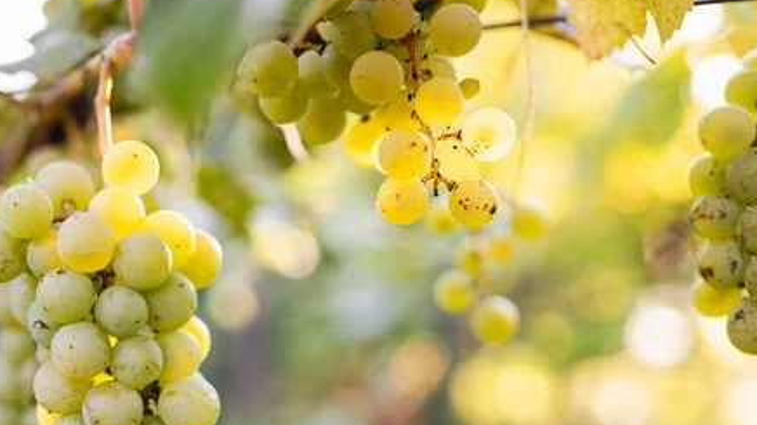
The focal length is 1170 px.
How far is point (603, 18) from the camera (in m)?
0.340
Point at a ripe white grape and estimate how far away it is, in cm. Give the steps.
Location: (111, 410)
Opposite edges: (82, 413), (143, 406)
Size in pixels = √((143 - 82)² + (413 - 406)²) = 61 px
True size ≈ 1.6 cm
Distance from the camera = focal length × true size / size in pixels = 1170 × 1.6 / 61 = 30.7 cm
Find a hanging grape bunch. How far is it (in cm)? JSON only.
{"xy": [99, 349], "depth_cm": 31.0}
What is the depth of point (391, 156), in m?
0.319
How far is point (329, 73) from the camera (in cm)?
33.7
